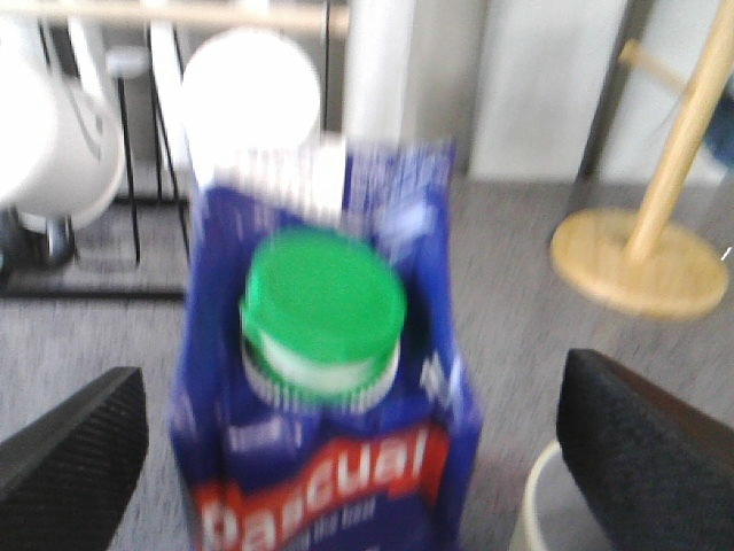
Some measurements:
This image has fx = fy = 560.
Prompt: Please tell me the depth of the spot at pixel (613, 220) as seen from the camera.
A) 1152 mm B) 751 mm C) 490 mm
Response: C

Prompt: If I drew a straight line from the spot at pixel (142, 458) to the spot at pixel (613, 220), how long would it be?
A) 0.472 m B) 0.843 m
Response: A

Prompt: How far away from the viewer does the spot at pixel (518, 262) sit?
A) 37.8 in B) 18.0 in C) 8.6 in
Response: B

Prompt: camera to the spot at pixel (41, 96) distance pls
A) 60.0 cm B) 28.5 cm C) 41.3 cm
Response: B

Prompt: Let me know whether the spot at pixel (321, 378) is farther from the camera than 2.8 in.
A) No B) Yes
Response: B

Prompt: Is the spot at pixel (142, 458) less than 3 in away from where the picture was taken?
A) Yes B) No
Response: B

